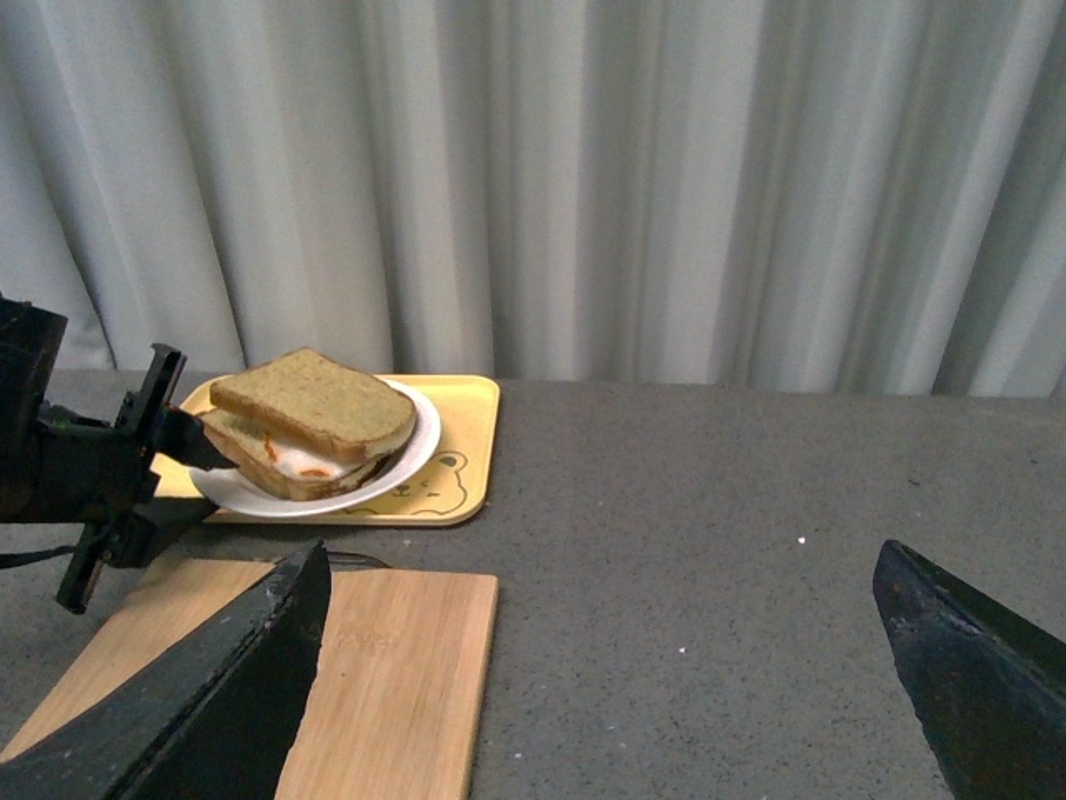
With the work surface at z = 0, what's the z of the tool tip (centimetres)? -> 26.7cm
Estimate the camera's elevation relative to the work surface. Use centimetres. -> 33.7cm
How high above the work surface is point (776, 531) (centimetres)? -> 0.0cm
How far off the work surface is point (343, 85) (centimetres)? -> 29.0cm
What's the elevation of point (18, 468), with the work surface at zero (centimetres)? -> 15.2cm
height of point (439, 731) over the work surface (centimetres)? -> 2.2cm
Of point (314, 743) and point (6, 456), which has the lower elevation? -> point (314, 743)
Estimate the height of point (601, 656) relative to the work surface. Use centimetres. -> 0.0cm
